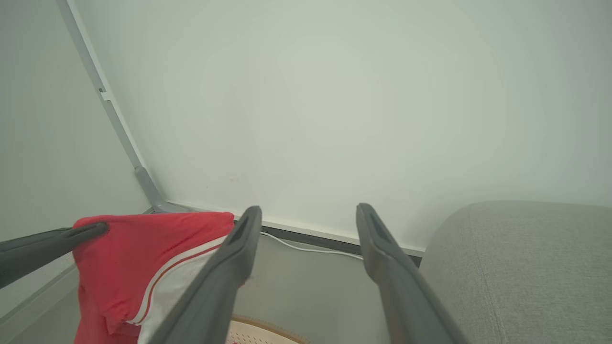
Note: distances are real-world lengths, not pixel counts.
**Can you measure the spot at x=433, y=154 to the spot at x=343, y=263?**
15.9 inches

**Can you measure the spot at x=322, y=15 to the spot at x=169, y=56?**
16.3 inches

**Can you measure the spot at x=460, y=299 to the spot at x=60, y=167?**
37.9 inches

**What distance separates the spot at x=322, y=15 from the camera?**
17.0 inches

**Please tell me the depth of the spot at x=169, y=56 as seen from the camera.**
23.4 inches

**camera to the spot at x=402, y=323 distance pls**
2.4 inches

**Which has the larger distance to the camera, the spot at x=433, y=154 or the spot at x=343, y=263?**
the spot at x=343, y=263

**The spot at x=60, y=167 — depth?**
25.0 inches

